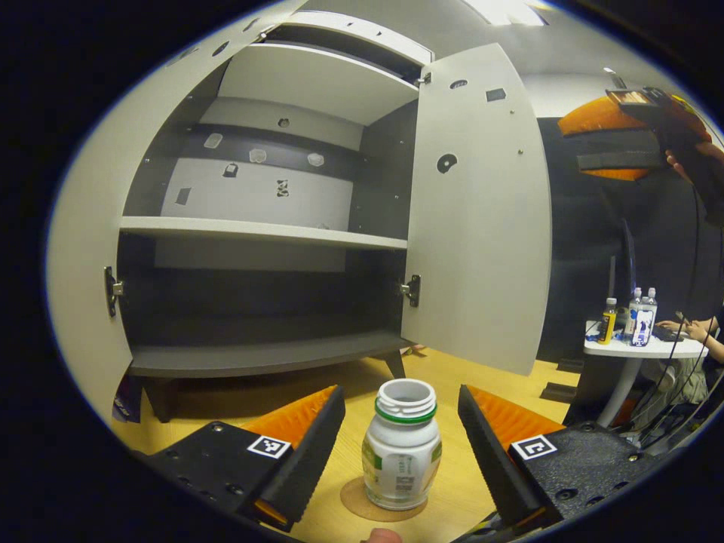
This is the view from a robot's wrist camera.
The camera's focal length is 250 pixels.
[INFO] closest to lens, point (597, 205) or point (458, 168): point (458, 168)
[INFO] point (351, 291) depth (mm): 600
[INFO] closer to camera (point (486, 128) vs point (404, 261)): point (486, 128)
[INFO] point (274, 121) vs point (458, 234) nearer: point (458, 234)
